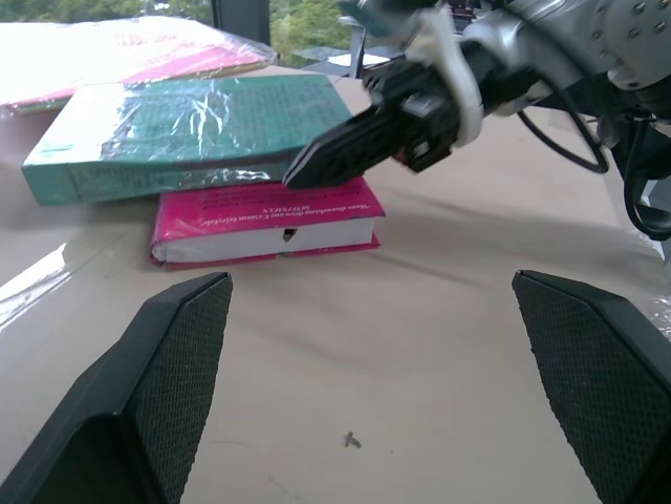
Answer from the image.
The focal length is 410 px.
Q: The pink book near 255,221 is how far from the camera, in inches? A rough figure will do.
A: 11 inches
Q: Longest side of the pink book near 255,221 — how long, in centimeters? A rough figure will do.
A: 15 centimeters
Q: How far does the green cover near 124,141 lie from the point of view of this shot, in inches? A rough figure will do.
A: 12 inches
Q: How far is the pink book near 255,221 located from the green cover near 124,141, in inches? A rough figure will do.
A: 5 inches
